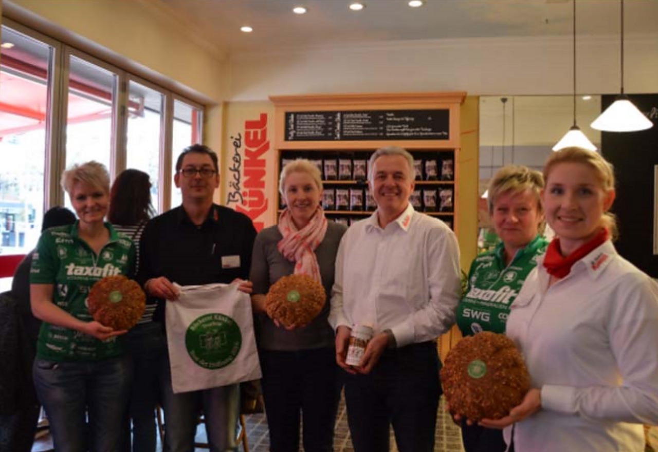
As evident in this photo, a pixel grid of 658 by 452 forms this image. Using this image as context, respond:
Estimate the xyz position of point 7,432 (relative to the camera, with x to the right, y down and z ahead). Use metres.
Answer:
(-1.41, 0.91, 2.24)

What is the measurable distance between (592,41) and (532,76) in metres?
0.68

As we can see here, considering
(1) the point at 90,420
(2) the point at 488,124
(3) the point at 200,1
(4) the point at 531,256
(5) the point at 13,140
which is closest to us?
(4) the point at 531,256

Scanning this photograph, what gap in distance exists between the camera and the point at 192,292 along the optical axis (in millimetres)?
2023

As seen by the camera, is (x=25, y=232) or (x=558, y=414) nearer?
(x=558, y=414)

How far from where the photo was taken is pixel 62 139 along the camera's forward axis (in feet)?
12.7

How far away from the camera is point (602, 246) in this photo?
1.22 metres

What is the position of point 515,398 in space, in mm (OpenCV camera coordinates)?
(443, 410, 1211)

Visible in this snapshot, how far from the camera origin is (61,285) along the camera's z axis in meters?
1.92

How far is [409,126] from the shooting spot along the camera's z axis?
5.38 m

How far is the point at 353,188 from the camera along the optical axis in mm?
5594

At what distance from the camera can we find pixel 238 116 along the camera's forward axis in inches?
239

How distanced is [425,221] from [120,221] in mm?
1621

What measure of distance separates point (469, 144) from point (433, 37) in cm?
120

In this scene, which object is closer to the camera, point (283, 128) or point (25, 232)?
point (25, 232)

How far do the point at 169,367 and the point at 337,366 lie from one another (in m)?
0.68

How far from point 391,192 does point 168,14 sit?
3822mm

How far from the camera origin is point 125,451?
94.7 inches

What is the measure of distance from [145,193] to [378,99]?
333 cm

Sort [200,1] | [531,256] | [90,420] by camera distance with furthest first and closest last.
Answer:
[200,1], [90,420], [531,256]

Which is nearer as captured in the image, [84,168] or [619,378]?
[619,378]

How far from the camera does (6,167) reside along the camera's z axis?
3.51 m

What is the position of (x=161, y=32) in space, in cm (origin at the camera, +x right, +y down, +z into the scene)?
(-157, -182, 478)
